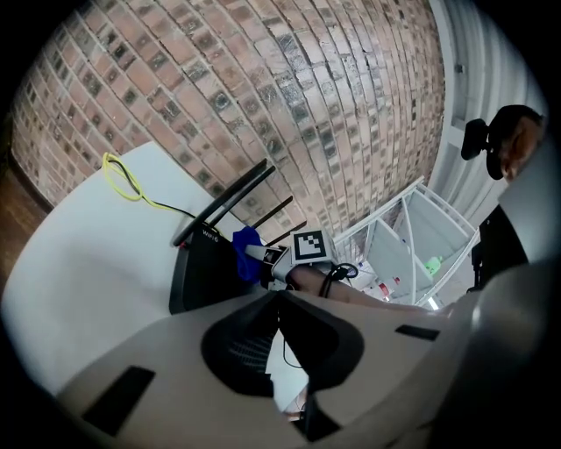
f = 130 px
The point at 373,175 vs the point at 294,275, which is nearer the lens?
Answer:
point at 294,275
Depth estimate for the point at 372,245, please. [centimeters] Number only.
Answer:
113.5
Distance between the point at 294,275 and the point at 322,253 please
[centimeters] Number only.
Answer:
6.3
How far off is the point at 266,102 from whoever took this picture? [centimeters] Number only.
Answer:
30.6
